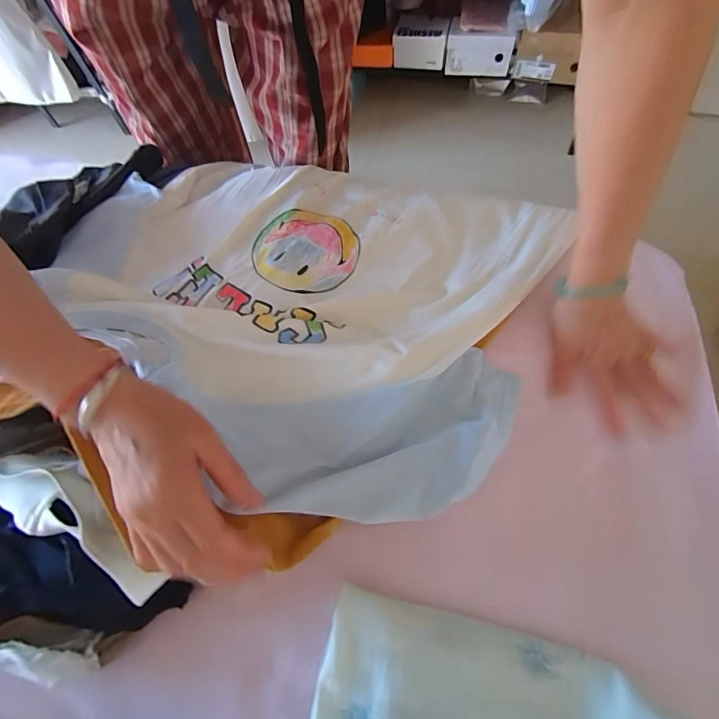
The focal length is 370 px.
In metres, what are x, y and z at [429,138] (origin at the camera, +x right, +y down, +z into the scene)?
(0.270, -0.852, 1.422)

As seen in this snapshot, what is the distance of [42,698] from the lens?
0.306 m

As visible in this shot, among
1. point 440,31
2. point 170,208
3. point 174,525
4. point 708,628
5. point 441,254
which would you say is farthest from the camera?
point 440,31

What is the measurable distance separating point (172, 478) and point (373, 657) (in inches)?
8.05

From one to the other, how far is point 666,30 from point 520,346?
0.273 m

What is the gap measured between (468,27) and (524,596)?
1433mm

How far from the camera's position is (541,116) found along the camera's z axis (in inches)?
52.68

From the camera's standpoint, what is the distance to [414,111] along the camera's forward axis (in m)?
1.408

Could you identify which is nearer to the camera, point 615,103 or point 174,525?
point 174,525

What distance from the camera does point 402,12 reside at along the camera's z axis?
1146 millimetres

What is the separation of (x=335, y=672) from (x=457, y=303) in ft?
1.166

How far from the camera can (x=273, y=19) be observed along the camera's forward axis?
429 millimetres

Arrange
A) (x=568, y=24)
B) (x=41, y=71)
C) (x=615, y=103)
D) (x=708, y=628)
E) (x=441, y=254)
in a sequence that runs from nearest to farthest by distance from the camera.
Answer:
(x=615, y=103)
(x=708, y=628)
(x=441, y=254)
(x=568, y=24)
(x=41, y=71)

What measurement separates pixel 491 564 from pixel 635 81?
1.239 feet

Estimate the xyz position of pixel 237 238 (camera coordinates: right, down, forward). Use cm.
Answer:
(-15.3, -15.1, 46.2)

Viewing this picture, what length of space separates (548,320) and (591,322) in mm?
42

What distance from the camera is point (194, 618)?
312 mm

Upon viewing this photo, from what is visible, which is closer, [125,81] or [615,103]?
[615,103]

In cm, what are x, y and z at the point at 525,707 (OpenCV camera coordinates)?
(11.7, 24.5, 26.1)

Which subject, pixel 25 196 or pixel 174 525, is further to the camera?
pixel 25 196

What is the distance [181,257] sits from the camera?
457mm

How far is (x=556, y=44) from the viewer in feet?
3.400

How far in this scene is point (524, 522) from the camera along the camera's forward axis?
1.123 feet
